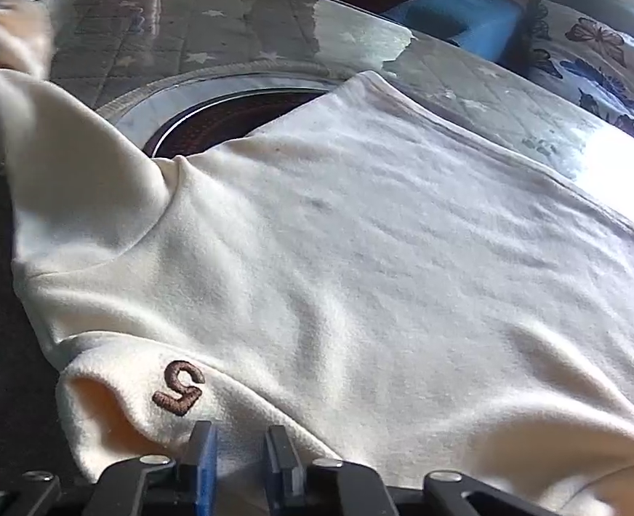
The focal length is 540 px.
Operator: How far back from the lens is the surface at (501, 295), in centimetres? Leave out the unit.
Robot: 26
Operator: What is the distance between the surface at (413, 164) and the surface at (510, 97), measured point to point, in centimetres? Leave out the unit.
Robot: 22
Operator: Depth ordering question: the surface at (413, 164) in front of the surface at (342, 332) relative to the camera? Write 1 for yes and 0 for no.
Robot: 0
